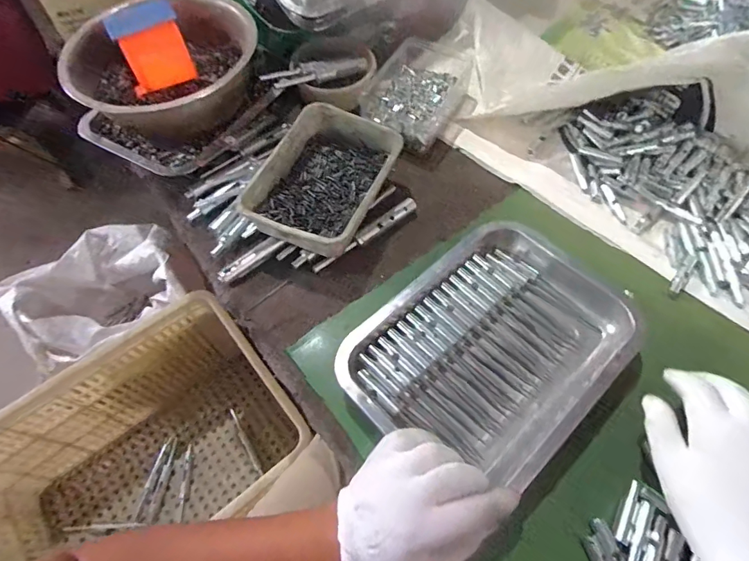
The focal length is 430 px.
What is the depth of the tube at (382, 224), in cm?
49.9
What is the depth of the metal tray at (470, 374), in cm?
41.2
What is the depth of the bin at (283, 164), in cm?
49.3
